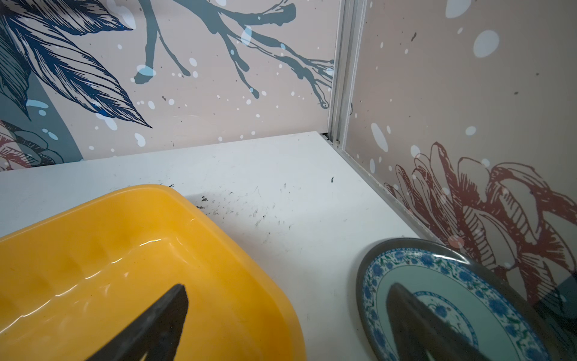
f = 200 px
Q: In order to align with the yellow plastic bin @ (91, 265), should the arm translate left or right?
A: Left for the yellow plastic bin @ (91, 265).
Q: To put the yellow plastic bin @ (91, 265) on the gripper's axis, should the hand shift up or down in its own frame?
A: Shift down.
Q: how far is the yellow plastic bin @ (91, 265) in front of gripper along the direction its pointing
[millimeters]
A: The yellow plastic bin @ (91, 265): 83 millimeters.
